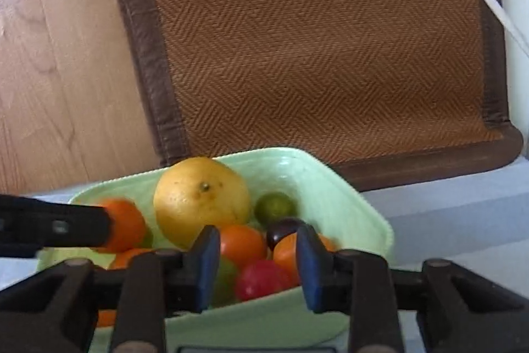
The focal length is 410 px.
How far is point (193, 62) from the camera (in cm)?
38.3
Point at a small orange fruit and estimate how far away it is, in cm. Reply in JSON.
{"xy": [285, 250], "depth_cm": 21.6}
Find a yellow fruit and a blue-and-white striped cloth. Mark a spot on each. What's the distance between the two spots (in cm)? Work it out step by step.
Yellow fruit: pixel (196, 193), depth ≈ 24.6 cm
Blue-and-white striped cloth: pixel (513, 225), depth ≈ 23.9 cm
Gap across the image ≈ 21.6 cm
Depth gap = 24.6 - 23.9 = 0.7 cm
Straight-line distance = √(gap across the image² + depth gap²) = √(21.6² + 0.7²) = 21.6 cm
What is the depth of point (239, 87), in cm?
39.0
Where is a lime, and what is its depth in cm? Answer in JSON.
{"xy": [276, 205], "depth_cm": 27.9}
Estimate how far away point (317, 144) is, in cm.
40.9
